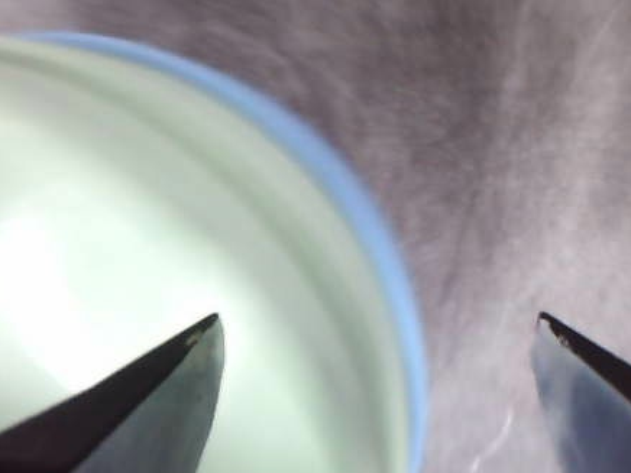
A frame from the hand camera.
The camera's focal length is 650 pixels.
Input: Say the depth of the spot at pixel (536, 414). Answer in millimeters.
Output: around 175 millimeters
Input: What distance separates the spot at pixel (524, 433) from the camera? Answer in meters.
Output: around 0.178 meters
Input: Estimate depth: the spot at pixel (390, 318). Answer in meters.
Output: around 0.173 meters
